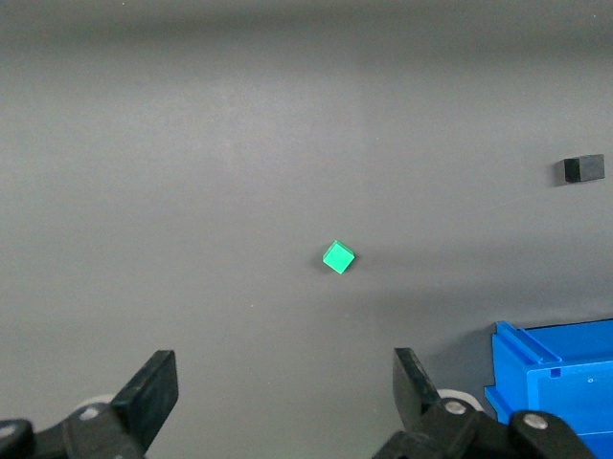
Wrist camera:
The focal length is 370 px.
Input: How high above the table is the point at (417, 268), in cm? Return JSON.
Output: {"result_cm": 0.0}
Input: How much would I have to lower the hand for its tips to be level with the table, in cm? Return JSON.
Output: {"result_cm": 44.6}
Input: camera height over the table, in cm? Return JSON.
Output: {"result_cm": 59.6}
